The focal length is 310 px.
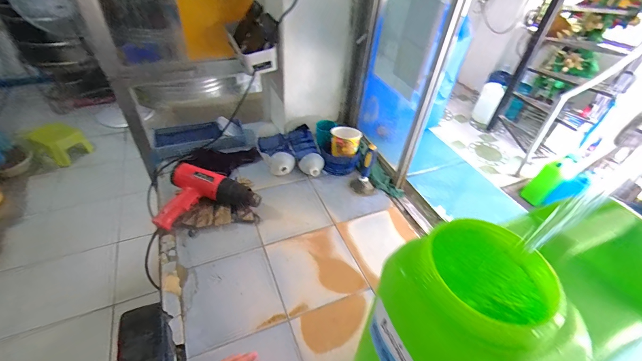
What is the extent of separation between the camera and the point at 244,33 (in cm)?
100.3

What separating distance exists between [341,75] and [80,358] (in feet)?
5.14

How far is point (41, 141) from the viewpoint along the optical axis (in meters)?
2.09

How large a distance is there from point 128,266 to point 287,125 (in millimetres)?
1366

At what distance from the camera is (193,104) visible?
1.25m

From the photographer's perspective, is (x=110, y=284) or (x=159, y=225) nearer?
(x=159, y=225)

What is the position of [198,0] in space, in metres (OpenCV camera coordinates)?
(-0.369, -0.542, 0.923)

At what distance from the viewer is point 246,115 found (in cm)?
132.8

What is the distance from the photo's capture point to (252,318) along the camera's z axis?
642 millimetres

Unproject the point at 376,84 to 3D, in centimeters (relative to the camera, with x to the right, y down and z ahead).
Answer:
(17.0, -29.4, 94.2)

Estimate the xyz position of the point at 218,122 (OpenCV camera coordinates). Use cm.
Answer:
(-35.2, -19.9, 105.0)

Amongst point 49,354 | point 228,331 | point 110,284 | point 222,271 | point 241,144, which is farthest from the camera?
point 110,284

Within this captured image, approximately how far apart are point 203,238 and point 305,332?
34.8 centimetres

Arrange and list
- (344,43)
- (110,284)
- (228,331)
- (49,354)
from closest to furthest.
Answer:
(228,331) < (344,43) < (49,354) < (110,284)

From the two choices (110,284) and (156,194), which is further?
(110,284)

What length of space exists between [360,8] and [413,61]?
226 mm

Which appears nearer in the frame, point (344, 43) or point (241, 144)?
point (344, 43)

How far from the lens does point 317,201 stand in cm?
90.1

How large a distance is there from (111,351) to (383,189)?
1362mm

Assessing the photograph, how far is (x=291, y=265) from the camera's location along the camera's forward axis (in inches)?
29.20

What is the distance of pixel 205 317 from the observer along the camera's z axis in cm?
64.2

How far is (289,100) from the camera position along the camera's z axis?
100.0 centimetres

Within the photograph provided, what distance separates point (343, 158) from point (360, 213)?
0.19m
